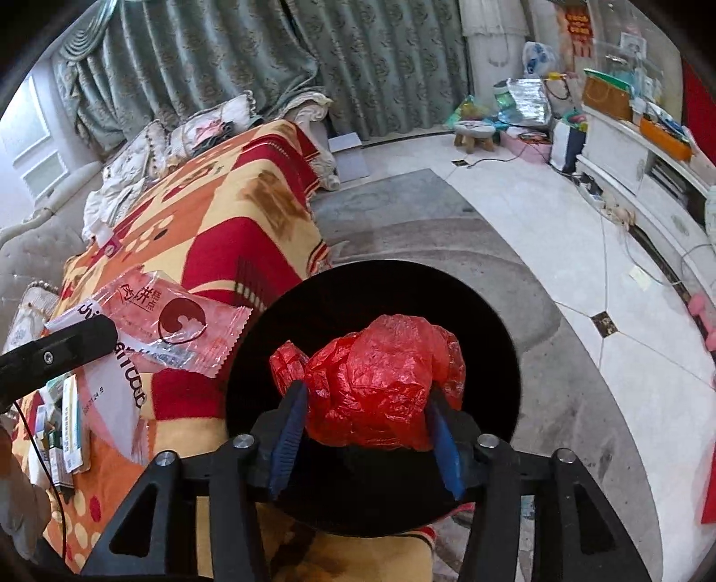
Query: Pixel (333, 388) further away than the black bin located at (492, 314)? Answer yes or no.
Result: No
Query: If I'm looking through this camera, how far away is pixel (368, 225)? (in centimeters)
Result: Its depth is about 103.2 cm.
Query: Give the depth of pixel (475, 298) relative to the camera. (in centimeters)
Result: 18.0 cm.
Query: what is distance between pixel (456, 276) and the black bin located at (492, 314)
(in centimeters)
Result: Just about 67.2 cm.
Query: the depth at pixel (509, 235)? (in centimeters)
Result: Depth: 85.9 cm.
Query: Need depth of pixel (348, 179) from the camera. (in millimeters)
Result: It's roughly 1320 mm from the lens.
